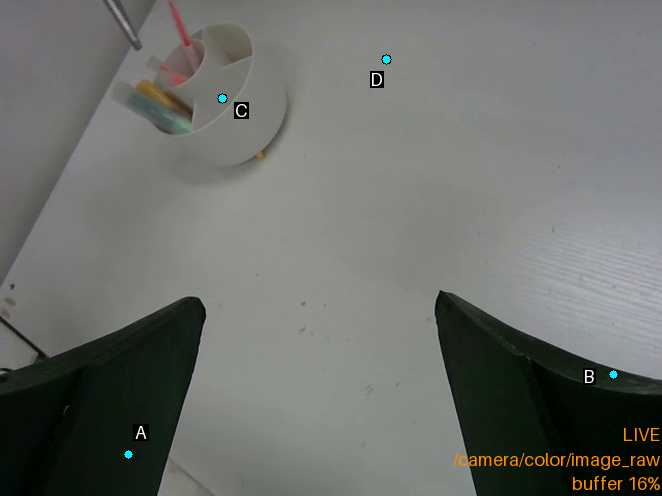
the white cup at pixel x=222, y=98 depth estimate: 44.9 cm
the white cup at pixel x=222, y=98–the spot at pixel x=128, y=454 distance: 42.1 cm
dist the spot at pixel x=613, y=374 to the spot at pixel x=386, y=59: 46.9 cm
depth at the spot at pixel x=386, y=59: 47.4 cm
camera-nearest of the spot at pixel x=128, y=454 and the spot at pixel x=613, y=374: the spot at pixel x=613, y=374
